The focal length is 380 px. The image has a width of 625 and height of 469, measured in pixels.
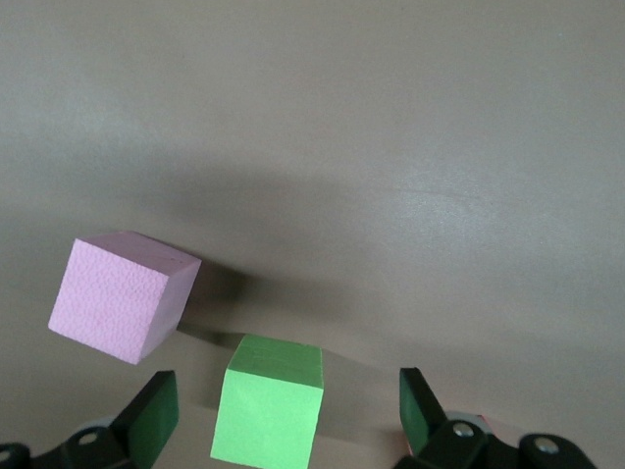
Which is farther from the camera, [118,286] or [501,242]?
[501,242]

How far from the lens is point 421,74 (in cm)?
26.2

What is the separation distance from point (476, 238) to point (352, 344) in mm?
118

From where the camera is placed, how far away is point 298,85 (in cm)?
26.7

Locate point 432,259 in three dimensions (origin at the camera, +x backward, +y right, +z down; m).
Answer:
(-0.273, 0.086, 0.018)

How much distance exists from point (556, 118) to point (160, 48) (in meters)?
0.283

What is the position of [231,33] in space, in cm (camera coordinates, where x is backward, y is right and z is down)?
(-26.6, -5.7, -14.1)

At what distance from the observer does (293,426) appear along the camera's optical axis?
23.1cm

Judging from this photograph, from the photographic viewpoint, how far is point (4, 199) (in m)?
0.288

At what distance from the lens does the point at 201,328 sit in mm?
289

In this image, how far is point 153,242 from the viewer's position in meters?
0.279

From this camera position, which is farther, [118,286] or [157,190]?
[157,190]

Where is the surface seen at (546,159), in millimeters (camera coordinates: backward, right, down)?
(-262, 163, -52)

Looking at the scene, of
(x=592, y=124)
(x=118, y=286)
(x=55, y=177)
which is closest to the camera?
(x=118, y=286)

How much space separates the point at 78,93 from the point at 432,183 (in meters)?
0.265

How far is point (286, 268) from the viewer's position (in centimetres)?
28.0

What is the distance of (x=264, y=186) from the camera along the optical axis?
27.5 cm

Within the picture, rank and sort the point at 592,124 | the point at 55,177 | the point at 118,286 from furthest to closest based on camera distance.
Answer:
the point at 55,177, the point at 592,124, the point at 118,286

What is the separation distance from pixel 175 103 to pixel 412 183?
18.0cm

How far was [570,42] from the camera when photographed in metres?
0.254

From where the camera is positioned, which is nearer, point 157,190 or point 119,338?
point 119,338

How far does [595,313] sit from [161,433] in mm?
292

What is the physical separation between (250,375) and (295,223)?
0.108 meters
